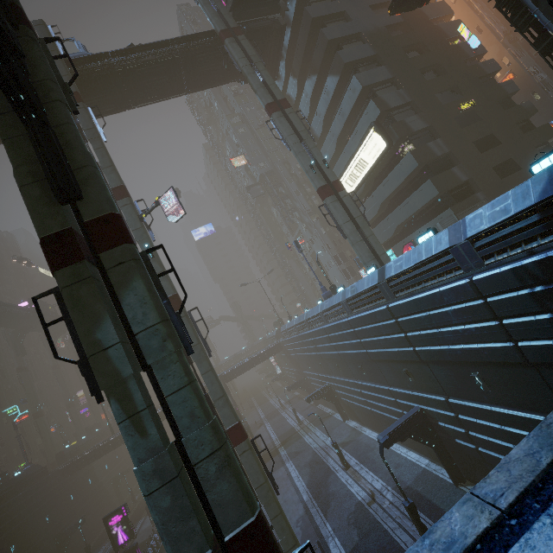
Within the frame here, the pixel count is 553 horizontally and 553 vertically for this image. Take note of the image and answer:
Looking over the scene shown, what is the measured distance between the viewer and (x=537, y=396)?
10.8 metres

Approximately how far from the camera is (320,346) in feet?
104

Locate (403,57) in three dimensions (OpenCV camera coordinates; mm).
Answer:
(12468, -21575, 27234)

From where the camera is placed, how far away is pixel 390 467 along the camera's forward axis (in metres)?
22.3

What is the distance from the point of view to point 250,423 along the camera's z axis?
5738 cm

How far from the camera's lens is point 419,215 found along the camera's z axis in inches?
1089

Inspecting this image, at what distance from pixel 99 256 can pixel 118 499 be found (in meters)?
66.2

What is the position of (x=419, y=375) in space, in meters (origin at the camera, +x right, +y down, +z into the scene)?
(8.89, 6.15, 17.19)

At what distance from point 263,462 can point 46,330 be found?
1454cm

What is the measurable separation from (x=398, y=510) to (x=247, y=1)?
4209cm

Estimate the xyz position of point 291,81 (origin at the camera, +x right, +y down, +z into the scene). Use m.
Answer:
(1.85, -23.85, 33.84)

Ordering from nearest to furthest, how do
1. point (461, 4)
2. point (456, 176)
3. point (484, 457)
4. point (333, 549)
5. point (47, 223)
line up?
point (47, 223)
point (484, 457)
point (333, 549)
point (456, 176)
point (461, 4)

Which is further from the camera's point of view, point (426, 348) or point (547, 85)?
point (547, 85)

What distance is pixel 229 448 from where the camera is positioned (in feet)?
23.5

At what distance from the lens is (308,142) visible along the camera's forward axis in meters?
23.7

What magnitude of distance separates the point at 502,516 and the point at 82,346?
28.5 feet

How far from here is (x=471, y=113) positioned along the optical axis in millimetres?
26875

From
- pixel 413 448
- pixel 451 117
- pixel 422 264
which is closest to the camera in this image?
pixel 422 264

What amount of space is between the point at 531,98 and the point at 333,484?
169ft

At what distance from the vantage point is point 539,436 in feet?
7.14

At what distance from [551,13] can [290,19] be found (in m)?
24.7

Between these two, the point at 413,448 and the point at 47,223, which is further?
the point at 413,448

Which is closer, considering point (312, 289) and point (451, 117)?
point (451, 117)
